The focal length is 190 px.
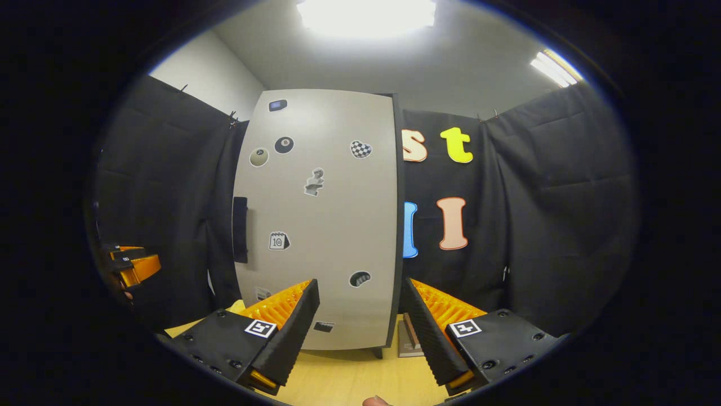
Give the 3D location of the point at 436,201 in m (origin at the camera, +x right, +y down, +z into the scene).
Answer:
(0.395, -0.035, 0.885)

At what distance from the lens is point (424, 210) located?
0.885m

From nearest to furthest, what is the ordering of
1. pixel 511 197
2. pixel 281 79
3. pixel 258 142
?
pixel 258 142 < pixel 511 197 < pixel 281 79

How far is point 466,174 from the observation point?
88.2cm

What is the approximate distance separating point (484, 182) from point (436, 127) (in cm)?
49.1

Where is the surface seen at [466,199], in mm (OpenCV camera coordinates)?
(572, -47, 859)

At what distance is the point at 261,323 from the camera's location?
64mm

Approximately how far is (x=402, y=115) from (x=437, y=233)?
0.850 m

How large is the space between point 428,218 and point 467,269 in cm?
40.3

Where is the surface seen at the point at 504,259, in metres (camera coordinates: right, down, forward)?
(0.742, 0.310, 0.672)

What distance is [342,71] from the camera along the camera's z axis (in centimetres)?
135.9

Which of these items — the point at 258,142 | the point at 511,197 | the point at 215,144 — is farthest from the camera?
the point at 215,144

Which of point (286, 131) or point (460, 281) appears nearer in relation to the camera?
point (286, 131)

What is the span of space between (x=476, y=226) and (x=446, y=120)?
788 millimetres

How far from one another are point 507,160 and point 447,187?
1.397 feet

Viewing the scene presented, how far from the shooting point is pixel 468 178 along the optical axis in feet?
2.877

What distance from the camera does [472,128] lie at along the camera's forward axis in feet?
3.047

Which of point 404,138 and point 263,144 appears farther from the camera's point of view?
point 404,138

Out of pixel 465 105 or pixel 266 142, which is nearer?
pixel 266 142

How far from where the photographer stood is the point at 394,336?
19.64 inches

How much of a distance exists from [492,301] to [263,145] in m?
1.242

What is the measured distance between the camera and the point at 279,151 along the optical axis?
0.324 meters

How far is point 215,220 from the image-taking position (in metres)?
0.811
